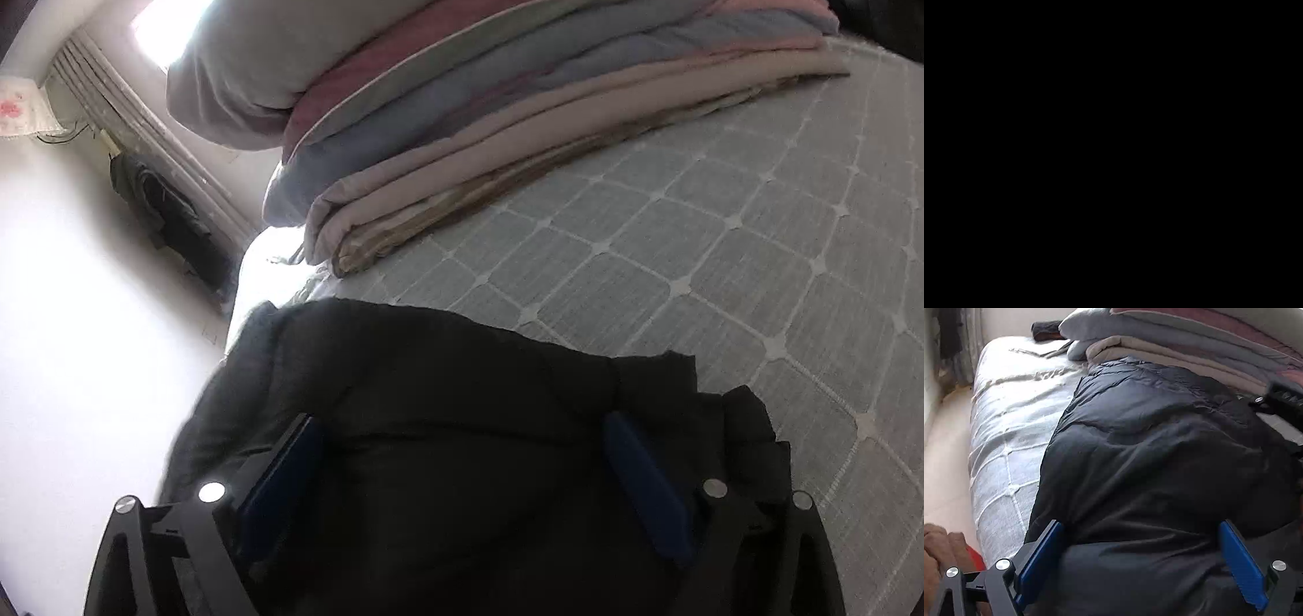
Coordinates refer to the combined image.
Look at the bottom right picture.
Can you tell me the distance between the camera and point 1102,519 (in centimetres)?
11.5

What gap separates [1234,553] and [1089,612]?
0.080 meters

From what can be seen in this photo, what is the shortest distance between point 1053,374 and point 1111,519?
1.640 ft

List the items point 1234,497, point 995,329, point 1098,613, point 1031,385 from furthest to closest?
point 995,329 > point 1031,385 > point 1234,497 > point 1098,613

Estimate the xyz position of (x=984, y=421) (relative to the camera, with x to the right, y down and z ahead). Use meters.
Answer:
(-0.243, -0.075, 0.325)

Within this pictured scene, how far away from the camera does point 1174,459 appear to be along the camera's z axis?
11.8 cm

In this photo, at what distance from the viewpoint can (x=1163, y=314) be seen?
0.416 metres

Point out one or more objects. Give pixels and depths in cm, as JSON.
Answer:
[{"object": "grey quilted bed", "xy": [1008, 449], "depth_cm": 26.2}, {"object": "black puffer jacket", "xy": [1158, 482], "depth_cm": 11.5}]

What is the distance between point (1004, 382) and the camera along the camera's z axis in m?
0.443

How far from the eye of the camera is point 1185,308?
40.4 cm

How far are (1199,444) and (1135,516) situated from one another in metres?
0.058

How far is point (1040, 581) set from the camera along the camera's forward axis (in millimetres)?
85

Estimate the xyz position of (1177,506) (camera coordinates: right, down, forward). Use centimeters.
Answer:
(3.6, 2.5, 11.1)

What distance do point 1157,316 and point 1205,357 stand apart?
0.185 metres

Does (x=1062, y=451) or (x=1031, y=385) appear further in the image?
(x=1031, y=385)

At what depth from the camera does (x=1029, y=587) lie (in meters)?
0.075

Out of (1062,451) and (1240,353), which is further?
(1240,353)

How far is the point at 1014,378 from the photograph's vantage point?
0.463 metres
